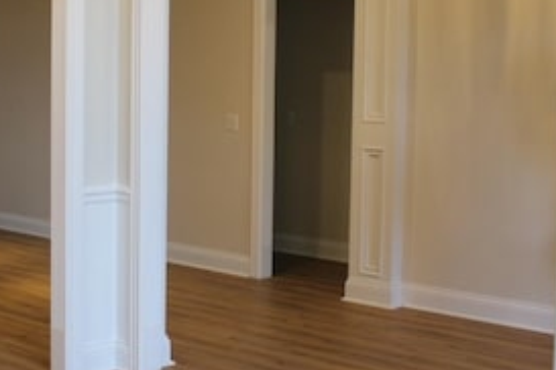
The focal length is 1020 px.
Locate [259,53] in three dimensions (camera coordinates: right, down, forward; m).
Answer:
(-0.13, -0.95, 7.33)

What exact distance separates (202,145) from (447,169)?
84.3 inches

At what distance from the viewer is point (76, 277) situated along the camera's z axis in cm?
494

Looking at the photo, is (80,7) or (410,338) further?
(410,338)

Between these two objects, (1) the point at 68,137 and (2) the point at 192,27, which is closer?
(1) the point at 68,137

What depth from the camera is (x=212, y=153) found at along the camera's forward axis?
7660 millimetres

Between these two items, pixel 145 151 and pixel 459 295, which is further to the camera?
pixel 459 295

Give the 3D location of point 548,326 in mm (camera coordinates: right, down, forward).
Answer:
(1546, 805, 6022)

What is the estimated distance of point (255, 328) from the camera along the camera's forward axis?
237 inches

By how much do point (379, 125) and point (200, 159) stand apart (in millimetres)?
1802

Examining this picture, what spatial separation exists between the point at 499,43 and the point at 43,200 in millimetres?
4692

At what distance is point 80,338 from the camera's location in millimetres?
4976

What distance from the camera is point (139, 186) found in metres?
4.97

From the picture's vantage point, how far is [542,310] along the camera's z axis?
603 centimetres

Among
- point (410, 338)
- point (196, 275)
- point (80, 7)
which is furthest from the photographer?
point (196, 275)

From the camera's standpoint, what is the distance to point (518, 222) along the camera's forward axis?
6.05 metres

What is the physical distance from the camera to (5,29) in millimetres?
9370

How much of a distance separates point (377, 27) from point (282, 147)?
8.15ft

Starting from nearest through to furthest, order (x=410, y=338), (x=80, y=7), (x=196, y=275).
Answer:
(x=80, y=7), (x=410, y=338), (x=196, y=275)

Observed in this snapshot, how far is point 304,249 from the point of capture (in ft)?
27.9

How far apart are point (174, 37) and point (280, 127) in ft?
4.42

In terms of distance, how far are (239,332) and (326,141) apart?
284 cm

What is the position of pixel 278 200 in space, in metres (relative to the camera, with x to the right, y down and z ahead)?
(0.00, 0.13, 8.71)
